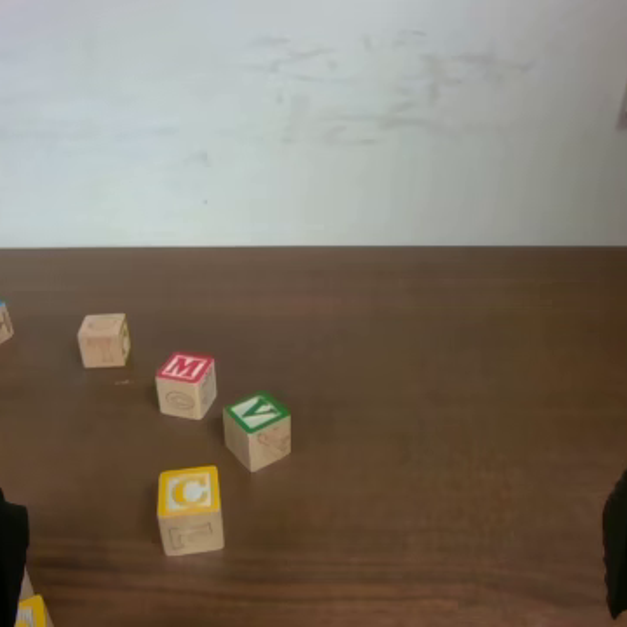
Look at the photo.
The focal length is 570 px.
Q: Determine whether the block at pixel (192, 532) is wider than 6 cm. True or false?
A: False.
